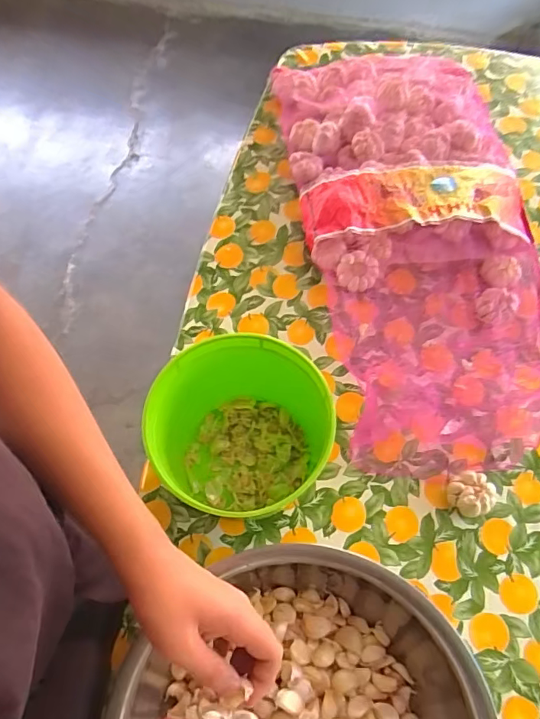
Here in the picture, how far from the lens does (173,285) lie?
1.642 metres

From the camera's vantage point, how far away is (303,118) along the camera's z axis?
0.937m

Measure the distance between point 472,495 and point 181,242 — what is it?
1.348m

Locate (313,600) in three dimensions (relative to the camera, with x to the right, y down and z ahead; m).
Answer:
(0.053, 0.295, 0.566)

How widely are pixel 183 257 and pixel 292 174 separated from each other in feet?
2.798

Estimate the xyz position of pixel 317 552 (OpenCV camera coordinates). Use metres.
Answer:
(0.051, 0.211, 0.512)

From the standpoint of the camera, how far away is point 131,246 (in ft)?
5.591

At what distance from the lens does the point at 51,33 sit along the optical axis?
218.2cm

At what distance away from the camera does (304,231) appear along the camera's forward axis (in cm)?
83.7

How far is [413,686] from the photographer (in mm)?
524

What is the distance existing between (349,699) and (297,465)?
286 mm

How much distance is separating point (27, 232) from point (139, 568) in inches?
66.24

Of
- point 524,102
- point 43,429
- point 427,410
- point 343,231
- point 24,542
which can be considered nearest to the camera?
point 24,542

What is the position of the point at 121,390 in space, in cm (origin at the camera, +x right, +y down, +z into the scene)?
(-45.2, 9.9, 148.6)

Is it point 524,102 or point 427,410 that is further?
point 524,102

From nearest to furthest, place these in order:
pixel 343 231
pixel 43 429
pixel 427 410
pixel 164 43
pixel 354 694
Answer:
pixel 43 429, pixel 354 694, pixel 427 410, pixel 343 231, pixel 164 43

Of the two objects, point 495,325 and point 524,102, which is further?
point 524,102

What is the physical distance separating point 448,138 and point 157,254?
108.0 cm

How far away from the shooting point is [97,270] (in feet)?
5.548

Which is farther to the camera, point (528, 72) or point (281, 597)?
point (528, 72)

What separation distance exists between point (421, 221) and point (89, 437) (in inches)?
23.72

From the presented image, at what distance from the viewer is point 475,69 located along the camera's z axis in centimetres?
106.1

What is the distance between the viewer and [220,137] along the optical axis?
1988mm
